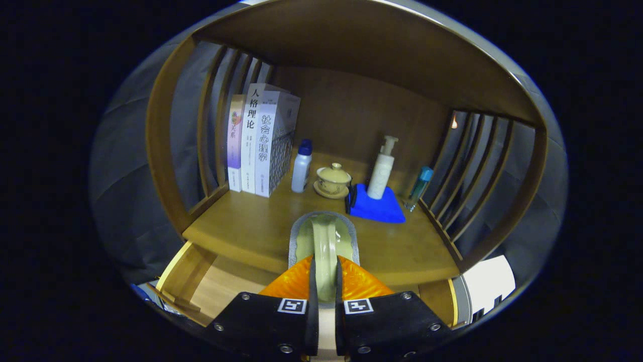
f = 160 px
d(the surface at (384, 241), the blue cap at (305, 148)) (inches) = 10.4
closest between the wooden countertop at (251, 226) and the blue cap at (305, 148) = wooden countertop
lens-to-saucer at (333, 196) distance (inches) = 14.8
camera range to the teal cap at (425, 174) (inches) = 13.8
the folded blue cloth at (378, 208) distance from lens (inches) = 13.8
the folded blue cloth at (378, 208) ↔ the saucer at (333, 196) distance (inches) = 4.1
